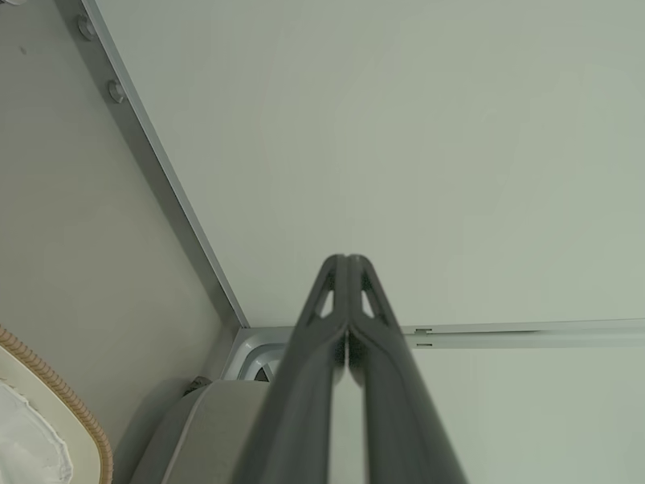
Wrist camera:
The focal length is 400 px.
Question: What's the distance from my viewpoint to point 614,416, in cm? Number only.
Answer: 91.0

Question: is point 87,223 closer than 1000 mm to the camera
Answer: Yes

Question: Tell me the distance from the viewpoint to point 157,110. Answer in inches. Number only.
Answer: 24.4

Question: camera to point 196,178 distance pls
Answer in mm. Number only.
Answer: 687

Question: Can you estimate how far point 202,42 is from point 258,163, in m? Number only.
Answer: 0.191

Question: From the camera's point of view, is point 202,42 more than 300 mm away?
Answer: Yes

